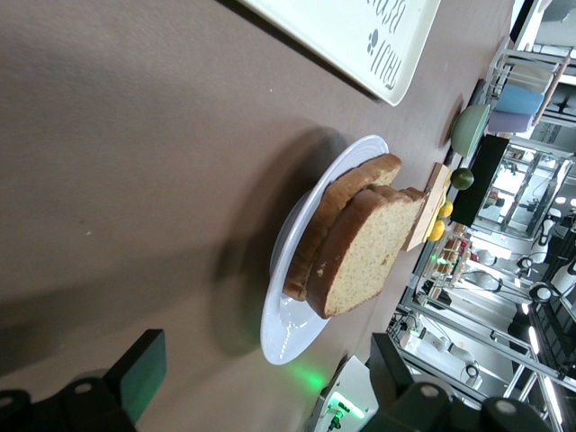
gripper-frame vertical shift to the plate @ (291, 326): 49 mm down
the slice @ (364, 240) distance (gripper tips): 116 mm
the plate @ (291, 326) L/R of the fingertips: right
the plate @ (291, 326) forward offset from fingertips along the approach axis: 152 mm
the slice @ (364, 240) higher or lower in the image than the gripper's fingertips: higher
